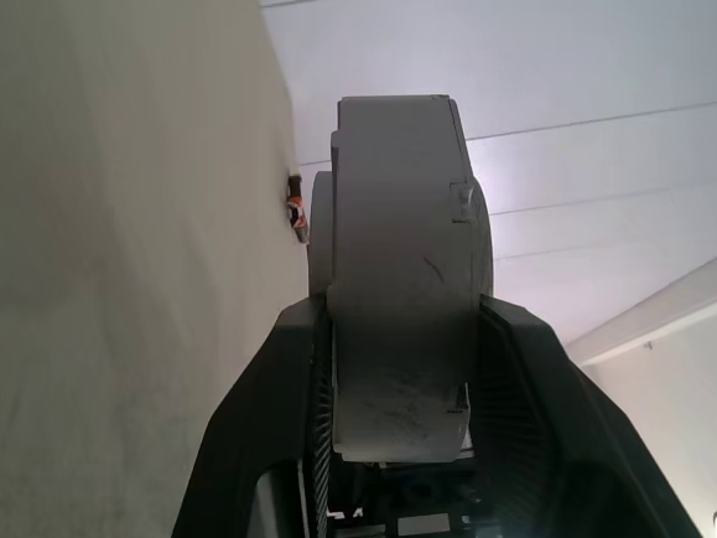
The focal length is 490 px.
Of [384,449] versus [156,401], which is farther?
[156,401]

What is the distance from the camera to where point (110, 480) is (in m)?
0.14

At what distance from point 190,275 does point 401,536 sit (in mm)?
141

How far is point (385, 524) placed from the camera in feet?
0.54

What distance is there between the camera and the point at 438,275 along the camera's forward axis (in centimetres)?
9.0

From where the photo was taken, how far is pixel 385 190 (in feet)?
0.32

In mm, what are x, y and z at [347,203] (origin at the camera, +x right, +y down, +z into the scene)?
(-2, -13, 95)

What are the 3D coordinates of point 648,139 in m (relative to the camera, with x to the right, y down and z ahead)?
(0.514, -0.230, 0.863)

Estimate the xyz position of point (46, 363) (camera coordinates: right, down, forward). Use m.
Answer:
(-0.078, 0.024, 0.119)

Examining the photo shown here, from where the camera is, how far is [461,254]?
0.299ft

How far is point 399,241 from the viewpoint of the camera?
92 millimetres

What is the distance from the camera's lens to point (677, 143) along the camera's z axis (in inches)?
34.31

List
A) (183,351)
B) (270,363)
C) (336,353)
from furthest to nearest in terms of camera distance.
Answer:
(183,351)
(336,353)
(270,363)

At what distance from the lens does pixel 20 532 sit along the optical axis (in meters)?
0.10

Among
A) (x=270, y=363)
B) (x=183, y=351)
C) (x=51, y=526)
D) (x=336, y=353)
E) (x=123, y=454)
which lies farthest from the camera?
(x=183, y=351)

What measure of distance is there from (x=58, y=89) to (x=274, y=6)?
540 millimetres

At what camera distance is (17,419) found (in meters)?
0.11

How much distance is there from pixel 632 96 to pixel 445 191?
867 mm

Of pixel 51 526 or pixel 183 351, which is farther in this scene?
pixel 183 351

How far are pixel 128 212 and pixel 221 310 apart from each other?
0.10 metres

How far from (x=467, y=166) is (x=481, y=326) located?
0.114 feet

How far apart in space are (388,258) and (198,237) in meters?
0.17

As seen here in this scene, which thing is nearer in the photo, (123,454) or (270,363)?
(270,363)
